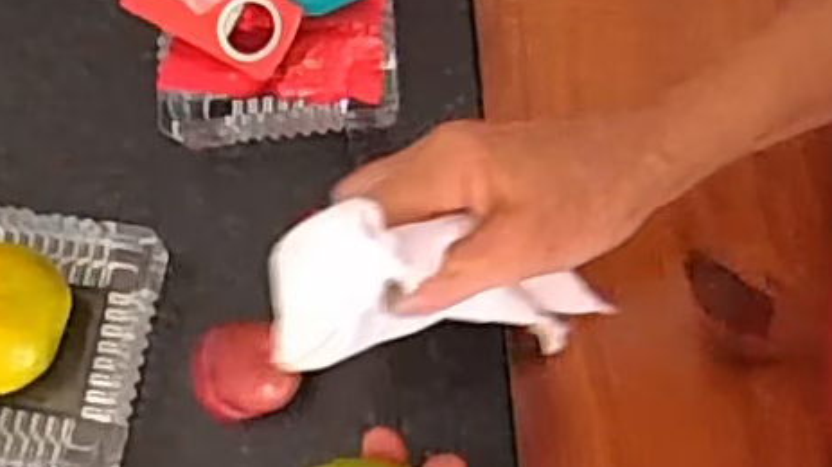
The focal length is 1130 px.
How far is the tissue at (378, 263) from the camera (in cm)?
38.8
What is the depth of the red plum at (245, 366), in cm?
53.3
